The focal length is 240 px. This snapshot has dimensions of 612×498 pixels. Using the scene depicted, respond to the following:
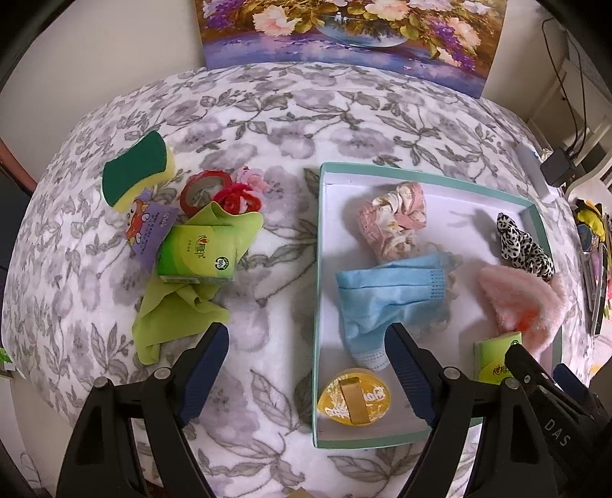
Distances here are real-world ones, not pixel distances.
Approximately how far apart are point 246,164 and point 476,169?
11.91 inches

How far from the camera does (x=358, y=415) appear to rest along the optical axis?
0.14m

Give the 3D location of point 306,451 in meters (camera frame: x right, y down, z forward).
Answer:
(0.001, 0.155, 0.148)

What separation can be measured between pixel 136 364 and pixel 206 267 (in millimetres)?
129

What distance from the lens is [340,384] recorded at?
0.14 metres

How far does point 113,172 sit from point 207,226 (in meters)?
0.18

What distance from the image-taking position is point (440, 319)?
160 millimetres

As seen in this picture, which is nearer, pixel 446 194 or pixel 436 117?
pixel 446 194

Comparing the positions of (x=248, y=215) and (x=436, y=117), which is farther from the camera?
(x=436, y=117)

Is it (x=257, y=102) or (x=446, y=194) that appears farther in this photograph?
(x=257, y=102)

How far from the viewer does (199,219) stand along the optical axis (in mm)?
187

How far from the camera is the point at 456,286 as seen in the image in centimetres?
18.9

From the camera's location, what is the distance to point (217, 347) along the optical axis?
9.9 cm

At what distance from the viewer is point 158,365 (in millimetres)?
171

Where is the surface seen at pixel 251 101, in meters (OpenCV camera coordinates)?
(-0.072, -0.221, 0.261)

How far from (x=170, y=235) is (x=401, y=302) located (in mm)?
187

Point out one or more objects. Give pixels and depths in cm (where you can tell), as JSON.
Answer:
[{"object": "floral scrunchie", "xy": [393, 218], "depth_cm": 17.8}, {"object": "yellow round pack", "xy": [353, 396], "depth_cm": 14.3}, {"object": "blue mask", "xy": [386, 295], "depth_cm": 14.8}, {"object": "green cloth", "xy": [171, 313], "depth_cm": 17.9}, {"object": "tray", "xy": [322, 268]}]

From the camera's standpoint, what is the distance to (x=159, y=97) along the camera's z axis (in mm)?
317
